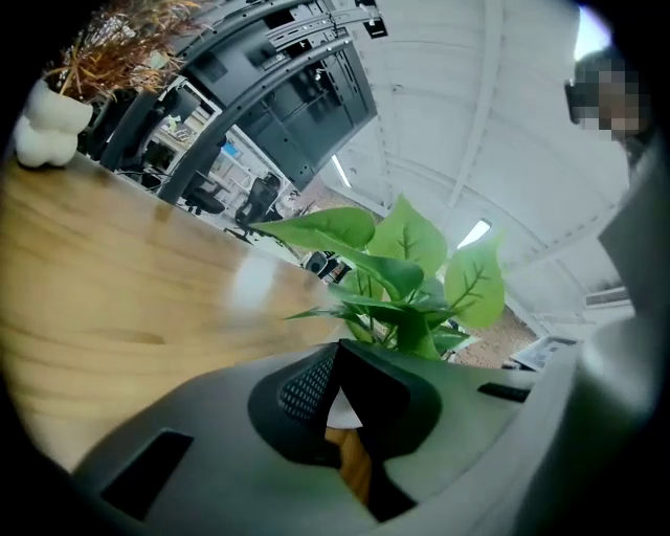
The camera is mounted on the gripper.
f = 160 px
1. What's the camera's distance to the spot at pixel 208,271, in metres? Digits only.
0.17
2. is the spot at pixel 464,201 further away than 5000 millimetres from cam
No.
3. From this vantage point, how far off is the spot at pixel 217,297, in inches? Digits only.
6
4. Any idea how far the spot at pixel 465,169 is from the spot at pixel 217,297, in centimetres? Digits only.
256
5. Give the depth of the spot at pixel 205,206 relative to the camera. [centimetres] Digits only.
137
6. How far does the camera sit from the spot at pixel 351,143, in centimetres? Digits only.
271
